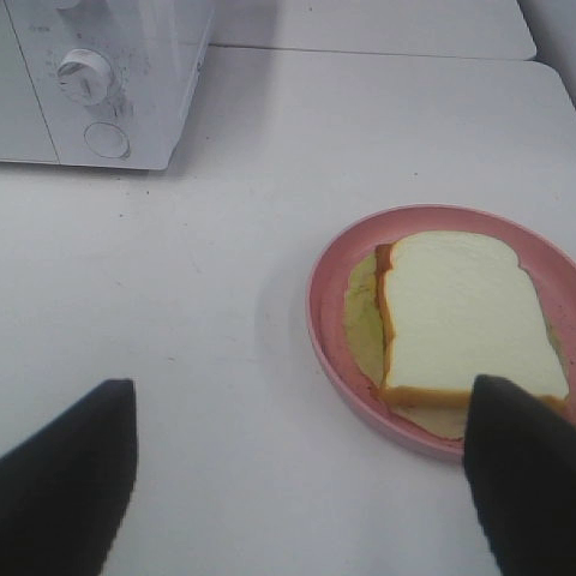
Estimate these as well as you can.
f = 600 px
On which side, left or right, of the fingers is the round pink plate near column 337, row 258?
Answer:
right
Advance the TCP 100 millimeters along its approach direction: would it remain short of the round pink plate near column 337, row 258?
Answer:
yes
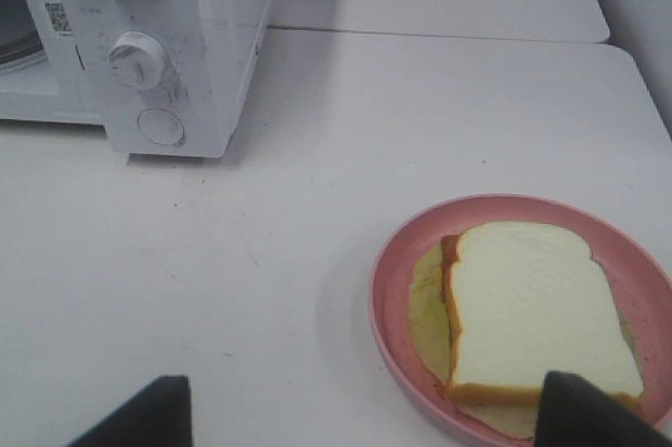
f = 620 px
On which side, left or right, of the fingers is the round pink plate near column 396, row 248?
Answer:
right
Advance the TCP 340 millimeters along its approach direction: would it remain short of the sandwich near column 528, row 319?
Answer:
no
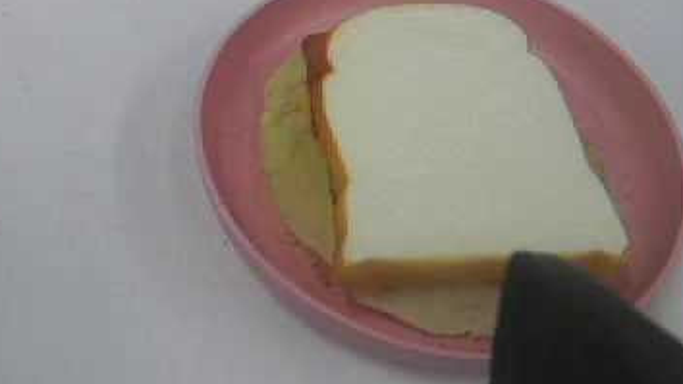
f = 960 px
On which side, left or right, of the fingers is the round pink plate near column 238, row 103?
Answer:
right
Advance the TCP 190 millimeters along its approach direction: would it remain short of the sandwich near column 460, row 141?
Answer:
yes
